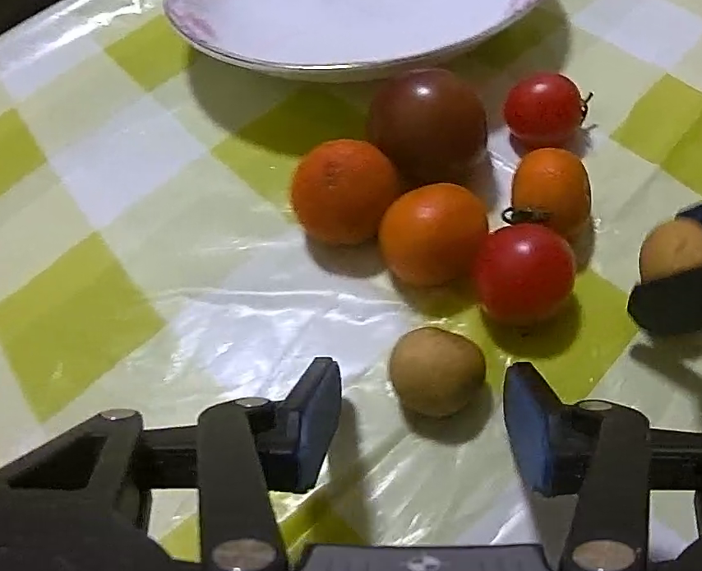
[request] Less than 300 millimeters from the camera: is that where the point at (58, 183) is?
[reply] yes
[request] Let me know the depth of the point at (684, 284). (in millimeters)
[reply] About 133 millimeters from the camera.
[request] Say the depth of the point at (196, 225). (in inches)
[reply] I'd say 8.4 inches.
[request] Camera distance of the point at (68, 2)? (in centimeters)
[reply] The camera is 29.6 centimeters from the point at (68, 2).
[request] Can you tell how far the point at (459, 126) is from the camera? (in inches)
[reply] The point at (459, 126) sits about 7.6 inches away.
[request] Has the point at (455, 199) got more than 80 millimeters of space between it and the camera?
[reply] yes
